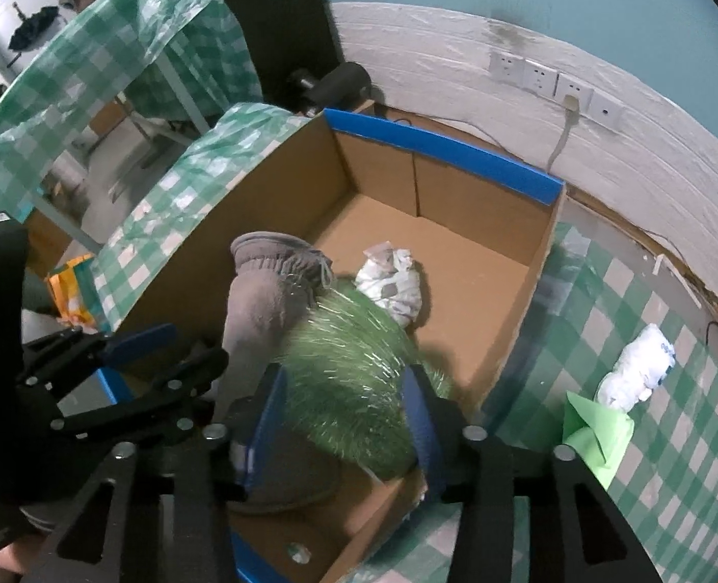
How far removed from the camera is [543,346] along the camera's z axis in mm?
220

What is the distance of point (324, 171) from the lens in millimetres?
305

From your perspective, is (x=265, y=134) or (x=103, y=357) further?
(x=265, y=134)

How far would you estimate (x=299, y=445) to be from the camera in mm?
198

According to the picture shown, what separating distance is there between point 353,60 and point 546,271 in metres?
0.935

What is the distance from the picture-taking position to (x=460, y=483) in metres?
0.062

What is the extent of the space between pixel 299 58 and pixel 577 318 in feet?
3.049

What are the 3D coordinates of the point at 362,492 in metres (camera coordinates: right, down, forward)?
(0.004, 0.157, 0.210)

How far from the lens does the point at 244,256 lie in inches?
9.20

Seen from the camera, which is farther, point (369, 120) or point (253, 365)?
point (369, 120)

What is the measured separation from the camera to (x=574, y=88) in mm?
465

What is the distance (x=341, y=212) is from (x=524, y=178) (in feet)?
0.666

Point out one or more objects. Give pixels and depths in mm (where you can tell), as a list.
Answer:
- white packet (637,367)
- green tinsel pom-pom (346,372)
- green paper (596,433): 162 mm

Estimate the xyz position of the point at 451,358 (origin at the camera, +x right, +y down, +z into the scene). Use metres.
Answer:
(0.076, 0.055, 0.247)

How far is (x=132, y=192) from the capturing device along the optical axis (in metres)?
1.084

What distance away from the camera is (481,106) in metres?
0.698

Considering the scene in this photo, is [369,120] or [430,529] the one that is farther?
[369,120]

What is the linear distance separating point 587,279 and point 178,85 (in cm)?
68.9
